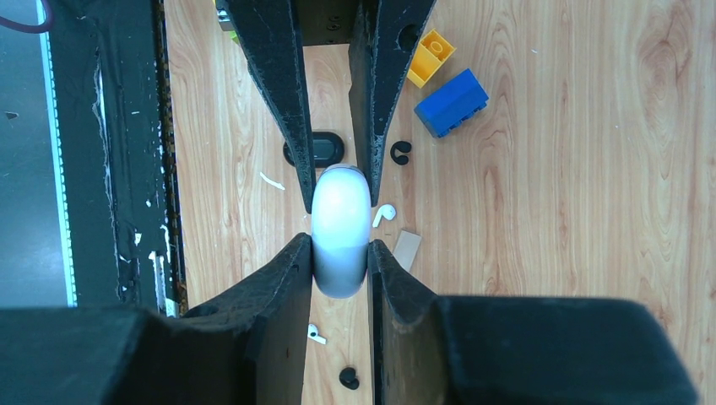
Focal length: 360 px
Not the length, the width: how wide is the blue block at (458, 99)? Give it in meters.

About 0.042 meters.

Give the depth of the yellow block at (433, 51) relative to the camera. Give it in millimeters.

Around 358 millimeters.

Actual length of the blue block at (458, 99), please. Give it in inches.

That's around 2.7 inches.

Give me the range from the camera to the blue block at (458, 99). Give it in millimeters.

It's roughly 372 millimeters from the lens.

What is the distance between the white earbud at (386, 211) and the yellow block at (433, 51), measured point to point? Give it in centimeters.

The distance is about 17.3 centimeters.

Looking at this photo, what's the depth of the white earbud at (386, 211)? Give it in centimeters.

40.8 centimeters.

